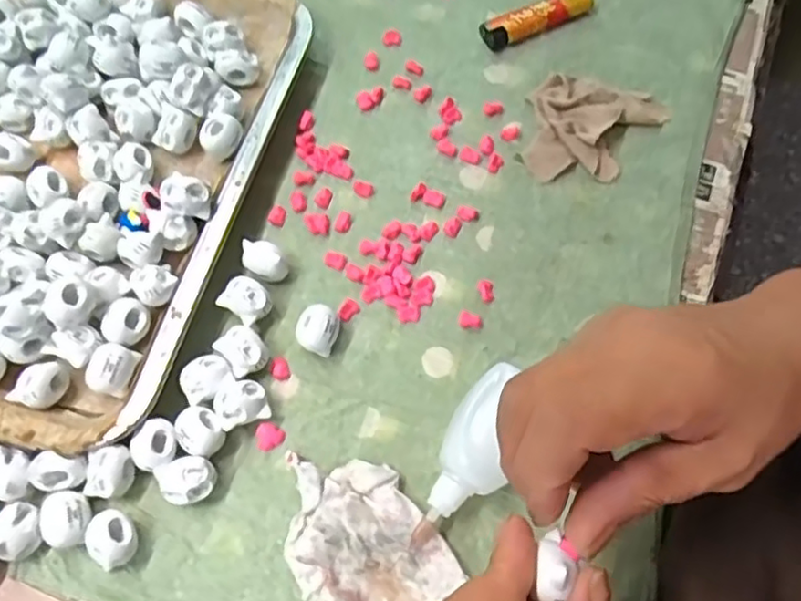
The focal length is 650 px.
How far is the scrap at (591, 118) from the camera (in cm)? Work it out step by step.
Edge pixels: (534, 114), (668, 114)
True size ≈ 8.2 cm
Size in the image = 668 − 534 = 134 px
Depth = focal length × true size ÷ size in the image = 650 × 8.2 ÷ 134 = 39.8 cm
